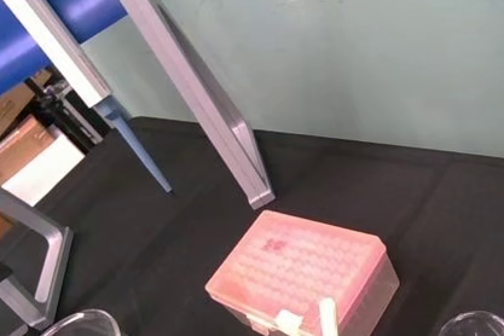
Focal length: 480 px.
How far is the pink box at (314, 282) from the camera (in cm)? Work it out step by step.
True size ≈ 12.1 cm
Edges: (242, 238), (376, 320)
Apparent size = √((376 − 242)² + (320 − 238)²) = 157 px
Depth = focal length × true size / apparent size = 480 × 12.1 / 157 = 37.0 cm
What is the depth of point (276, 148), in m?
0.55
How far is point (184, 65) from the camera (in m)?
0.42
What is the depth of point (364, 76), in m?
0.82
